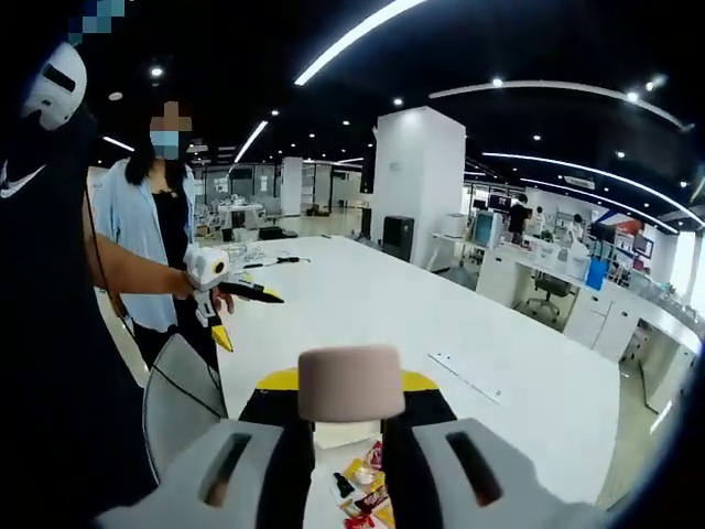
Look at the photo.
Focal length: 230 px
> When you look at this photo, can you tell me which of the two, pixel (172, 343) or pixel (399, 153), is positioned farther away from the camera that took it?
pixel (399, 153)
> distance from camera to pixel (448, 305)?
approx. 0.97 m
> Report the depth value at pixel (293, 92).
approx. 2.70 m
